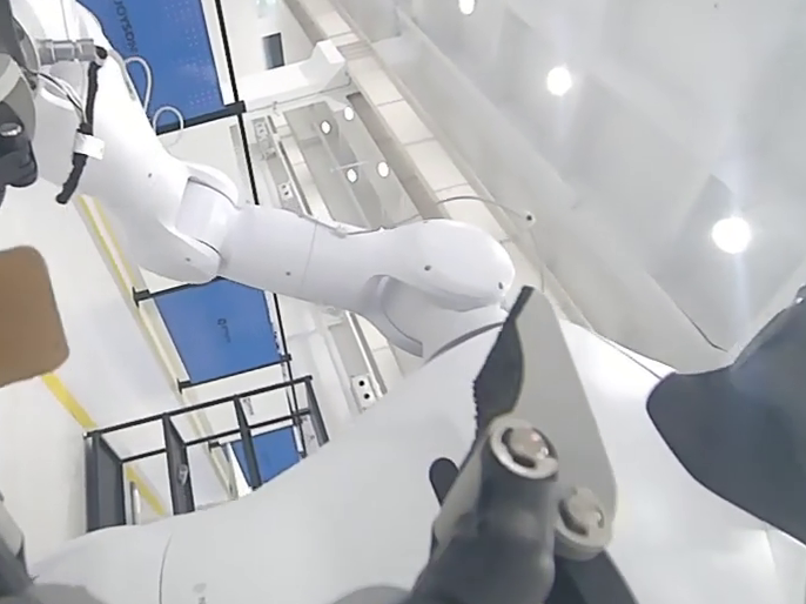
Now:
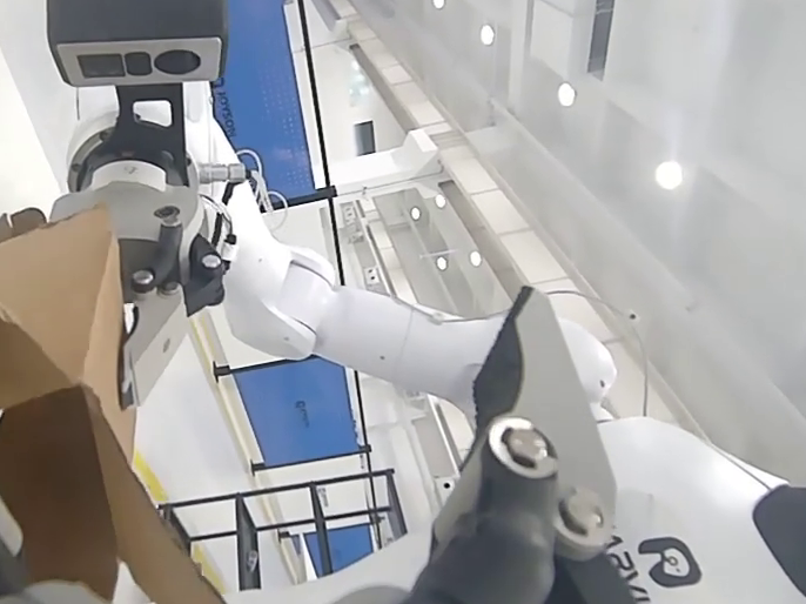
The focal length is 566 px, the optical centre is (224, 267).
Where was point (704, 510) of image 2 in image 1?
[602, 403]
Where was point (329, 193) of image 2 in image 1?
[238, 109]
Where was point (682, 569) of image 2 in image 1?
hidden
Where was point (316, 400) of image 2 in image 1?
[236, 316]
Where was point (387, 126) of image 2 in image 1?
[294, 38]
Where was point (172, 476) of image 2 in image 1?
[98, 403]
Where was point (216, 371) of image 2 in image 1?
[136, 296]
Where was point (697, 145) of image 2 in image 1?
[586, 51]
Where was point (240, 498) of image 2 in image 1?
[167, 418]
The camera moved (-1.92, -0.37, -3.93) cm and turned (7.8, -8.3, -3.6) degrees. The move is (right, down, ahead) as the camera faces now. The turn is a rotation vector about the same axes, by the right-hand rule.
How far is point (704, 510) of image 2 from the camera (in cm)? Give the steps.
In image 1: (602, 403)
Lens distortion: too large to triangulate
Estimated depth ≈ 36.2 cm
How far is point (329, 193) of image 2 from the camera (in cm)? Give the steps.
In image 1: (238, 109)
Lens distortion: small
Without the rotation = (238, 109) rotated by (-7.8, 8.3, 3.6) degrees = (327, 192)
Parallax in x = 327 − 329 = -2 px, too small to triangulate
Estimated depth ≈ 359.2 cm
